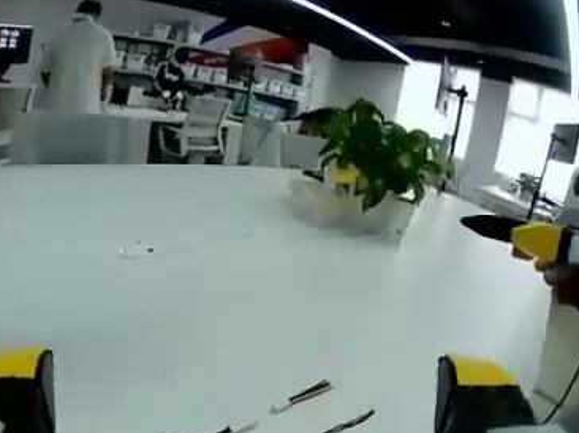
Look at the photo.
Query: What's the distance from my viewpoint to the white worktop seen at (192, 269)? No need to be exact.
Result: 510 mm
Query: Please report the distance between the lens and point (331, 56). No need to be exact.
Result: 7081 mm
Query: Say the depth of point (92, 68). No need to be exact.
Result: 1898 mm
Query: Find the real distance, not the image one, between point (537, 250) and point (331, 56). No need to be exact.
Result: 7852 mm
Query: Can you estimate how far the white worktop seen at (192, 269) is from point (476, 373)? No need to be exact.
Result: 476 mm
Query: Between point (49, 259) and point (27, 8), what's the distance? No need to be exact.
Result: 5409 mm
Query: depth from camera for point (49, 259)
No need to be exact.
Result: 411 mm
